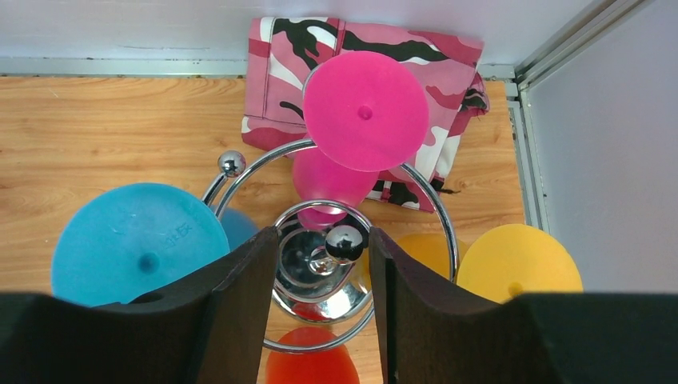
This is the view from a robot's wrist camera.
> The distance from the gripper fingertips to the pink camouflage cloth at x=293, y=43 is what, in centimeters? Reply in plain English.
roughly 29.6 centimeters
